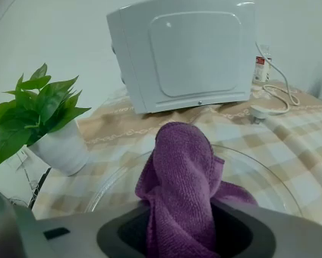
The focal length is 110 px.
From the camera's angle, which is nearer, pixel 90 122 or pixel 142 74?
pixel 142 74

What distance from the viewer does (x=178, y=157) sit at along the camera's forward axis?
84 millimetres

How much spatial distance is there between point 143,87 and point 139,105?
4.7 centimetres

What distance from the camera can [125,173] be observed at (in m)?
0.17

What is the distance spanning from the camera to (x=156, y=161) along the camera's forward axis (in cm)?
9.3

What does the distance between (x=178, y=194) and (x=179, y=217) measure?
0.052ft

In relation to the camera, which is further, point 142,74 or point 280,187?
point 142,74

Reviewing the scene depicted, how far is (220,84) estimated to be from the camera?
0.23 m

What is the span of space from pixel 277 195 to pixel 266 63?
0.54 metres

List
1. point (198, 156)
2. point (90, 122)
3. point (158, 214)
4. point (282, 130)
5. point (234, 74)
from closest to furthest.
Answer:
point (158, 214) → point (198, 156) → point (282, 130) → point (234, 74) → point (90, 122)

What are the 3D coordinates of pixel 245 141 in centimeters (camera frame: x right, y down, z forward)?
(13.9, 1.9, 15.8)

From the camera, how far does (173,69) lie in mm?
229

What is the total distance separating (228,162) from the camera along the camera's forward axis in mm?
135

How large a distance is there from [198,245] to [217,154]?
0.409 ft

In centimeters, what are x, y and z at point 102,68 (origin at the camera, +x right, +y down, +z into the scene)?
(-45.1, -46.2, 82.1)

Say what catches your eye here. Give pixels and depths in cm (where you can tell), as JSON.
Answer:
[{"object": "microwave", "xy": [186, 49], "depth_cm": 20.2}, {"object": "glass turntable plate", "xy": [262, 183]}, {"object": "purple cloth", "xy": [182, 170], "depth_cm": 7.7}]

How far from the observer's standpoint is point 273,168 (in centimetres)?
10.3

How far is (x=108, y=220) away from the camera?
0.06 m
